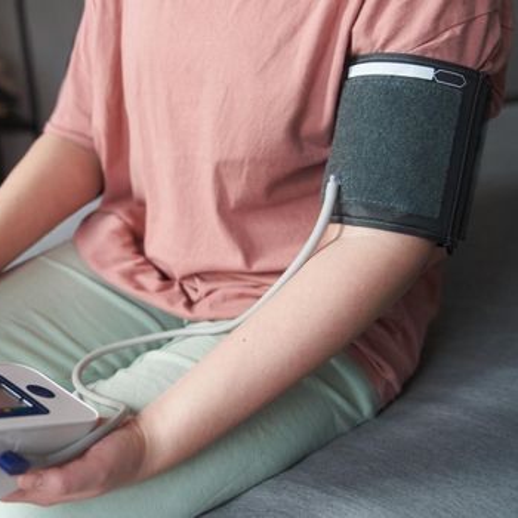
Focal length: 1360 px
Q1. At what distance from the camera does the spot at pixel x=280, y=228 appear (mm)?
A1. 1093 mm.

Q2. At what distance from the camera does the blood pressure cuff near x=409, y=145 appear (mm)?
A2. 956 mm.

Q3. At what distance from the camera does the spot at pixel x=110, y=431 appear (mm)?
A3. 946 mm.

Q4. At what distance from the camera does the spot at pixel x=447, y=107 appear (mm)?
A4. 950 mm.

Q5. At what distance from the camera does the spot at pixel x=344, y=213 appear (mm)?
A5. 987 mm.

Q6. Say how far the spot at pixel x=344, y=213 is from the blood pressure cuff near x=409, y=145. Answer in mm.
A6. 69 mm.

